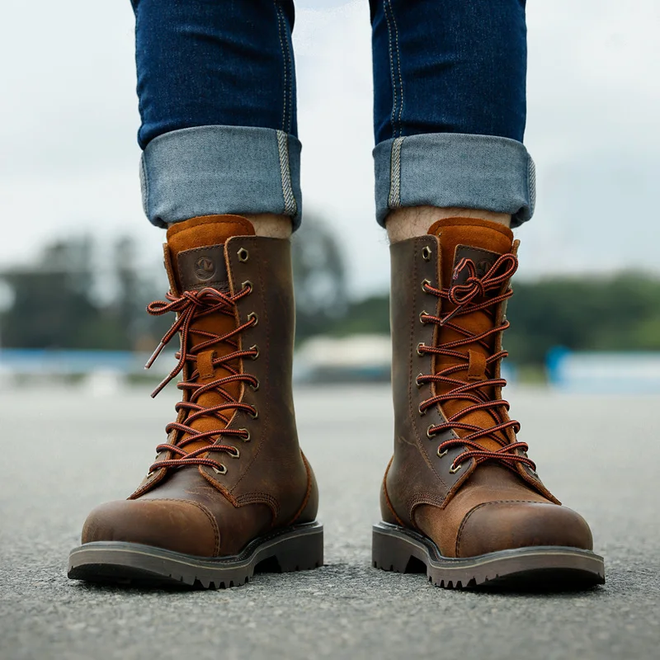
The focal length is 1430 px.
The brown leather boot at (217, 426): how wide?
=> roughly 10.8 centimetres
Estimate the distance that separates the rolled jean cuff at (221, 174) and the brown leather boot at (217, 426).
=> roughly 21.6 centimetres
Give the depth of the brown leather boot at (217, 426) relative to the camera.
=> roughly 121.4 centimetres
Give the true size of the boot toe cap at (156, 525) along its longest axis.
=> roughly 10.3 centimetres
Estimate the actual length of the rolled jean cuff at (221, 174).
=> roughly 13.7 centimetres
